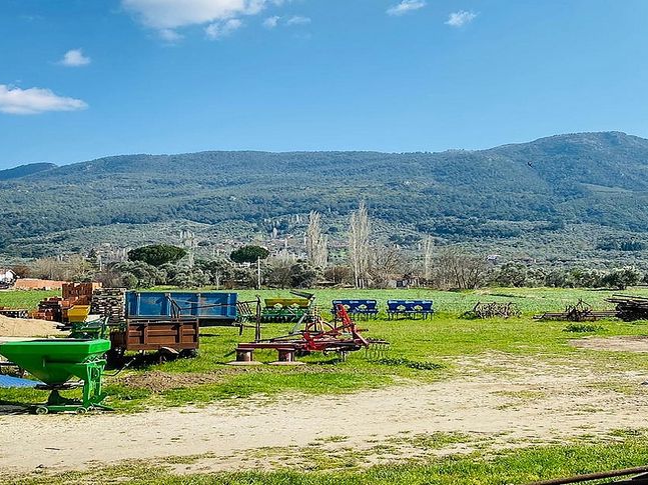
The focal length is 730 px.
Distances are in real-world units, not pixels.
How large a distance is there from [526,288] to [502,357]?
61957mm

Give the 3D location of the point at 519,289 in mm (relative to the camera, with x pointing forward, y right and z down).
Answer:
(75740, 20172, 4870)

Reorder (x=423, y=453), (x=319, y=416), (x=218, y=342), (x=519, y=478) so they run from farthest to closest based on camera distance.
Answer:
(x=218, y=342)
(x=319, y=416)
(x=423, y=453)
(x=519, y=478)

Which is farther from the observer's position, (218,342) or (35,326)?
(35,326)

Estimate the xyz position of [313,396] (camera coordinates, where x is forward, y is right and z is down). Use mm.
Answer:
(13217, -181, 2791)

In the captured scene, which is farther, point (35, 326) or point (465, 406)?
point (35, 326)

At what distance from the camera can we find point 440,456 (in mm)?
8516

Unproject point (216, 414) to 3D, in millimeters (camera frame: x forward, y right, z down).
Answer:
(11481, -1686, 2712)

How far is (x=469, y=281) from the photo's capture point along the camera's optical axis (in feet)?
247

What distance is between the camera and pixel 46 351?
38.0 ft

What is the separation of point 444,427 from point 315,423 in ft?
6.07

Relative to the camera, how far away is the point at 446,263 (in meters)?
78.3

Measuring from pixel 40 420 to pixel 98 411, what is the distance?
94cm

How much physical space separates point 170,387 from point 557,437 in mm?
7431

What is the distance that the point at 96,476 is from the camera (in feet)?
25.5

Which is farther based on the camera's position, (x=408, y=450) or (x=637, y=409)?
(x=637, y=409)

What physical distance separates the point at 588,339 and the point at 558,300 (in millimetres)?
29147

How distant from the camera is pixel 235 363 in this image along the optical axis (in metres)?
17.4

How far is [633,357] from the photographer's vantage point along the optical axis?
63.0 ft

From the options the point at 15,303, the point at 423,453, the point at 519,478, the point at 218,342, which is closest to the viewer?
the point at 519,478

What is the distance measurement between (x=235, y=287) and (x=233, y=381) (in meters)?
64.9

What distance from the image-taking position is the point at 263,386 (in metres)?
14.1

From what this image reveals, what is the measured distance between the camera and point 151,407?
39.6 ft
